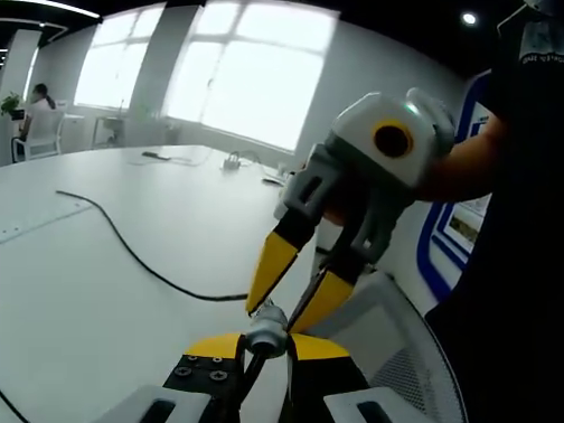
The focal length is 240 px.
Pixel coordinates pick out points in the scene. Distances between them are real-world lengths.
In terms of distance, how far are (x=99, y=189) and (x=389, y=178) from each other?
0.77 m

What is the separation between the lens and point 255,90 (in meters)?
2.53

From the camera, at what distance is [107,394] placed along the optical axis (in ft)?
0.47

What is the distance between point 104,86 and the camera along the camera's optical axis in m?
2.82

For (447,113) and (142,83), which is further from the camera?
(142,83)

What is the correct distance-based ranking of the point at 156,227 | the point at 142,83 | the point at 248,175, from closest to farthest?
the point at 156,227, the point at 248,175, the point at 142,83

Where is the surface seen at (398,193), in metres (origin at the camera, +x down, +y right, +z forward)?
(-0.016, 0.092, 0.171)

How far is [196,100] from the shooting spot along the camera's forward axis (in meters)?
2.69

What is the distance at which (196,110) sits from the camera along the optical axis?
2725 millimetres

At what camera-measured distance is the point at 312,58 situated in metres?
2.30

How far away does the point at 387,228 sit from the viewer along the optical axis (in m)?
0.17

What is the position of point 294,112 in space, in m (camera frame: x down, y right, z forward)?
(-1.114, 0.157, 2.503)

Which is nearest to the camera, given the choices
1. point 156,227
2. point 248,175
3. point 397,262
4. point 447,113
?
point 447,113

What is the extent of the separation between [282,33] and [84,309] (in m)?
3.11

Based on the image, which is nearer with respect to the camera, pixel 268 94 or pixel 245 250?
pixel 245 250

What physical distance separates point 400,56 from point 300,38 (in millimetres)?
1167

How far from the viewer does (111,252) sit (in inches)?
14.35

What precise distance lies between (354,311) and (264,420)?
200 millimetres

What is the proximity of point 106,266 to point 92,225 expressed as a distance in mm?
163

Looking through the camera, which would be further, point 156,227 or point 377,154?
point 156,227

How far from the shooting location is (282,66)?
2391mm

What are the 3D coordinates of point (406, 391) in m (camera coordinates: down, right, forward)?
(0.181, 0.135, 0.167)

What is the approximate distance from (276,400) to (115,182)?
2.639 feet
